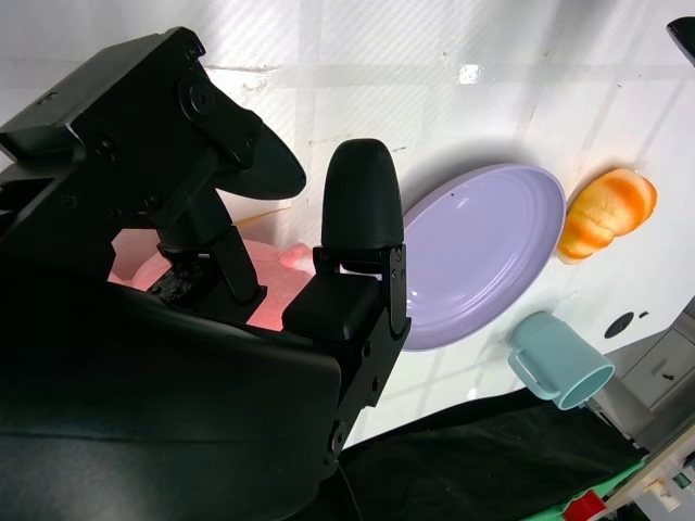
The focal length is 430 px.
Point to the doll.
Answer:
[288,261]

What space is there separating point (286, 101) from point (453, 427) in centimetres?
84.8

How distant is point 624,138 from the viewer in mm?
388

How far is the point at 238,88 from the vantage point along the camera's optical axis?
0.733ft

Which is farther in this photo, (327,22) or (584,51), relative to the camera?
(584,51)

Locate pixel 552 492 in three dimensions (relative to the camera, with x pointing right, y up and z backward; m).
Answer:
(0.414, -0.470, -0.870)

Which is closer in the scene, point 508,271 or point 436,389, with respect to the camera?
point 508,271

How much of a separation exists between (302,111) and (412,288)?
19.3 cm

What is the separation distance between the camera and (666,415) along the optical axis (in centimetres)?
177.3

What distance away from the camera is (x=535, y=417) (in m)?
1.01

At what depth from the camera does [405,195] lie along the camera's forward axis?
12.59 inches

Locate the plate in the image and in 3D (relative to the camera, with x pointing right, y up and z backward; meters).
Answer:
(489, 238), at (0.125, 0.023, -0.385)

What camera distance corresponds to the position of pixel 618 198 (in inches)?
15.06

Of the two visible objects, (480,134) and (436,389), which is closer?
(480,134)

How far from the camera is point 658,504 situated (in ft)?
6.93

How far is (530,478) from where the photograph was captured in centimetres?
87.7

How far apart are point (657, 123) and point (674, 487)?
7.834ft

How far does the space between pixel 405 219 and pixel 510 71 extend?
0.12 metres

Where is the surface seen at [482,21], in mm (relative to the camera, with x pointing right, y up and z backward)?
(81, 148, -259)
